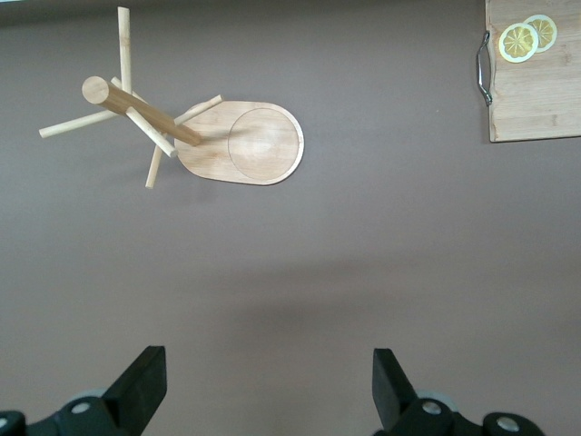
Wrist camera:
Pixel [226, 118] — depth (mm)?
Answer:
587 millimeters
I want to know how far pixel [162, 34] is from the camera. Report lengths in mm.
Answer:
589 millimeters
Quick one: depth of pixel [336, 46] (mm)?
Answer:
582 millimeters
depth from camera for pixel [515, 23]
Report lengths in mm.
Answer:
552 millimeters
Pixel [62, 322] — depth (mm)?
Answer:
632 millimeters
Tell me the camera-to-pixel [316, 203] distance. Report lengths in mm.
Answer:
604 millimeters
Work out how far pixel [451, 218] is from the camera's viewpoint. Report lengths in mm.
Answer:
599 millimeters
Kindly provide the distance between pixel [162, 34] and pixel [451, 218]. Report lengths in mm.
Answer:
582 millimeters
